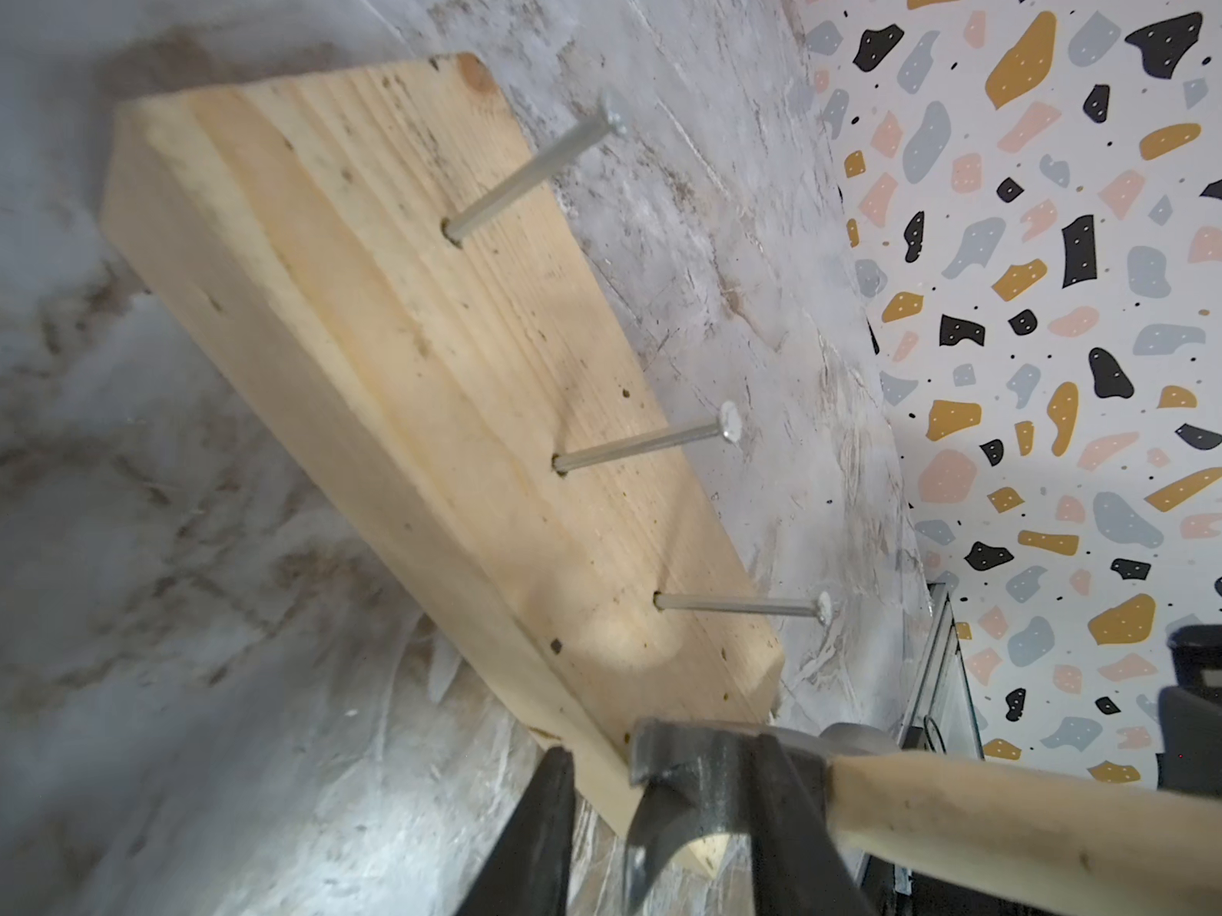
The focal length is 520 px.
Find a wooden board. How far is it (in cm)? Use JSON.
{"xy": [425, 362], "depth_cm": 10.0}
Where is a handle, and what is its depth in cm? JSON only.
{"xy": [1085, 849], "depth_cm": 8.7}
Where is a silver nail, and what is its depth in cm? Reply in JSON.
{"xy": [670, 603], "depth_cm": 14.4}
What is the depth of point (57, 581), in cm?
8.6
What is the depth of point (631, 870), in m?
0.10
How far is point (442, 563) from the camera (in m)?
0.11
